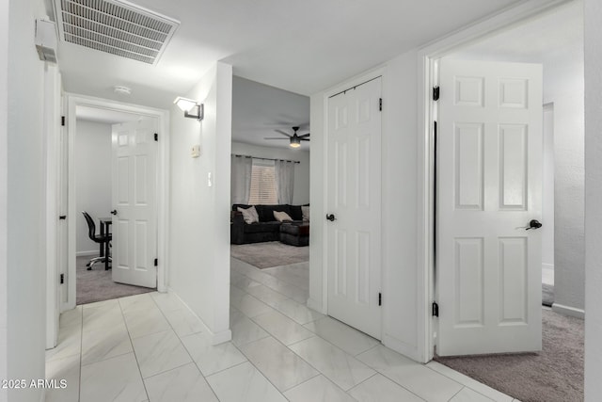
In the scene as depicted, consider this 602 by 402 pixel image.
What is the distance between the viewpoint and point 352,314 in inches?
97.3

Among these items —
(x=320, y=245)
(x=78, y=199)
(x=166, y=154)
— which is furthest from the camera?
(x=78, y=199)

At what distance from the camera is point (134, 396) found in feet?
5.13

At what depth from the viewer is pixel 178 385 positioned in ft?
5.46

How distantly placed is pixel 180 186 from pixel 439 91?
8.71ft

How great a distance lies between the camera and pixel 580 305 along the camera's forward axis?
260cm

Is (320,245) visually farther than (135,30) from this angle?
Yes

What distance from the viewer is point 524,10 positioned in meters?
1.46

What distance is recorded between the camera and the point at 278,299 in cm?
309

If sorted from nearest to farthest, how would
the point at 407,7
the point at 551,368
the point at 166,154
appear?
the point at 407,7
the point at 551,368
the point at 166,154

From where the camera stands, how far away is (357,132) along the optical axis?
2.43 meters

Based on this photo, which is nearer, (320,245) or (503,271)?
(503,271)

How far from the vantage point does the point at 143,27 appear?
5.73 ft

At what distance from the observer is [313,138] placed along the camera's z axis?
2912mm

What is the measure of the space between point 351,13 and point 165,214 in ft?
9.51

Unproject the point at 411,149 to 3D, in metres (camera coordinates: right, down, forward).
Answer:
(0.82, -0.38, 2.01)

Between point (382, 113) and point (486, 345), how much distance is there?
193 centimetres

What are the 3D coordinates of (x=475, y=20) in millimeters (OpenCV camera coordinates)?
(1056, -1093, 1641)

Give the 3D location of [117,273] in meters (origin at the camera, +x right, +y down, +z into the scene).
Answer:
(-2.42, 0.95, 3.56)

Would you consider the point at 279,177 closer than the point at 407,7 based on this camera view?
No

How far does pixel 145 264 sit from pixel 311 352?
247 centimetres

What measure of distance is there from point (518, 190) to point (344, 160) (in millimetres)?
1352

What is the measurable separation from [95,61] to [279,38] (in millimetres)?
1553
